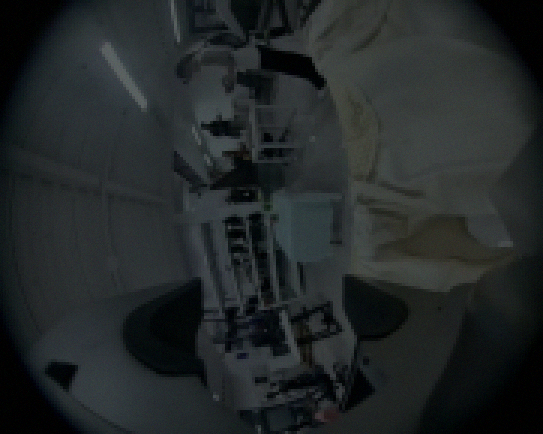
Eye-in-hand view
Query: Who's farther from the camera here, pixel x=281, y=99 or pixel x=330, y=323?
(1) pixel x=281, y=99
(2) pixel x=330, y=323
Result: 1
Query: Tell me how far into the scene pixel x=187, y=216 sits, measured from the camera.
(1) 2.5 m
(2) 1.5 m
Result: 1
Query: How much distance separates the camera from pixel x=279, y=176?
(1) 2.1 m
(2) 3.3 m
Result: 2
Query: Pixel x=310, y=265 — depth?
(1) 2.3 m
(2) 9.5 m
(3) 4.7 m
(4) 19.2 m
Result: 1
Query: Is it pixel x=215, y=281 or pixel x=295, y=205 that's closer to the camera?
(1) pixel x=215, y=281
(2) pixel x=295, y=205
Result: 2
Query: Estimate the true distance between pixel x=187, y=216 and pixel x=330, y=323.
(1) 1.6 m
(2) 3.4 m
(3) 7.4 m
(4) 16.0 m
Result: 2
